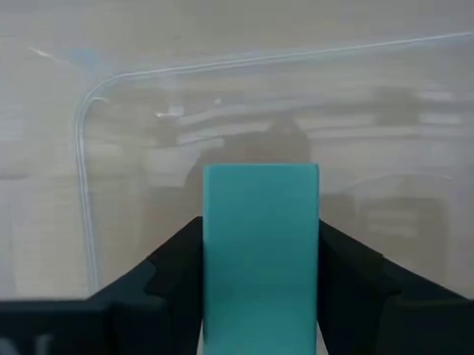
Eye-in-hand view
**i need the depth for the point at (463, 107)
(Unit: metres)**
About 0.114 metres from the camera.

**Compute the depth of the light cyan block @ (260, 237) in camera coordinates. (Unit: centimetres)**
The light cyan block @ (260, 237) sits about 8.2 centimetres away.

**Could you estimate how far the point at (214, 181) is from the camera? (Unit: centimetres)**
Estimated at 8.3 centimetres.

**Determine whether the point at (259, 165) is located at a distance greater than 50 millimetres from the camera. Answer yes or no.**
Yes.

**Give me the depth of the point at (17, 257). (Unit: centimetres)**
Roughly 11.8 centimetres from the viewpoint.

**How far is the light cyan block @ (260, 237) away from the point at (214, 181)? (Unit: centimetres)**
1.8 centimetres

